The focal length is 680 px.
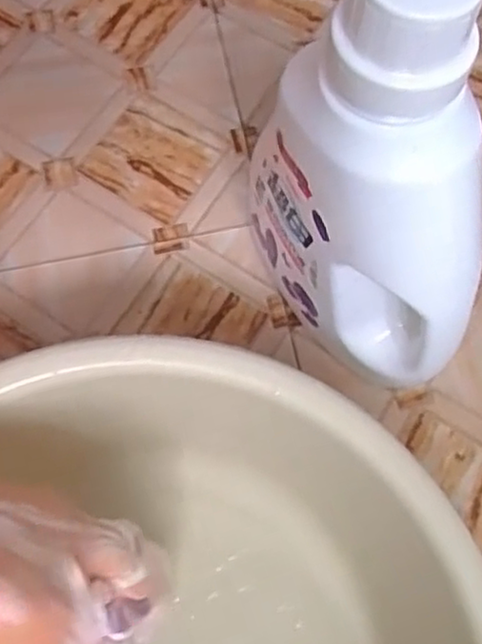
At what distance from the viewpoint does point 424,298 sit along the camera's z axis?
0.333m

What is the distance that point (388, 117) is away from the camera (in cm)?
26.9

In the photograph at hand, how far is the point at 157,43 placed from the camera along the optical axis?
57.1cm

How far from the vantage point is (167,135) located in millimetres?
545

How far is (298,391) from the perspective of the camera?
35.3 cm

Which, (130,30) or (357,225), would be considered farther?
(130,30)

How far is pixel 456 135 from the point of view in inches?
11.00

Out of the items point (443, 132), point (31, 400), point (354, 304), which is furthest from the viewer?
point (354, 304)

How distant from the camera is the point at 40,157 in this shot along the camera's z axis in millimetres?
541

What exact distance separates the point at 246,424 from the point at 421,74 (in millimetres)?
275

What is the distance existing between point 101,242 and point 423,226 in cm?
28.5

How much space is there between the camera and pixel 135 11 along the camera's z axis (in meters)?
0.579

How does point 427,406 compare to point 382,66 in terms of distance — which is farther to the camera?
point 427,406

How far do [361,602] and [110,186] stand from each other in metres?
0.350

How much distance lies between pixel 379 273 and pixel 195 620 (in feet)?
0.837

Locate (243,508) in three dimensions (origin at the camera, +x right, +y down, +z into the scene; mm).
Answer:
(2, 123, 460)

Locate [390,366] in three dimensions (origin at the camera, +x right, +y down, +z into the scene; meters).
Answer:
(0.093, 0.028, 0.423)

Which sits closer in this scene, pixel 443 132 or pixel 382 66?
pixel 382 66

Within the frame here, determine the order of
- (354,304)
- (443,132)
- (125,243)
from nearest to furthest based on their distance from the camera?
(443,132)
(354,304)
(125,243)

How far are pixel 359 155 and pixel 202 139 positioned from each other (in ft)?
0.928

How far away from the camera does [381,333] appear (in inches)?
16.71

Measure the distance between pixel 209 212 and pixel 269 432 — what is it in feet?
0.573

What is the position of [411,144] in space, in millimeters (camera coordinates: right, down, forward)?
(71, -73, 276)
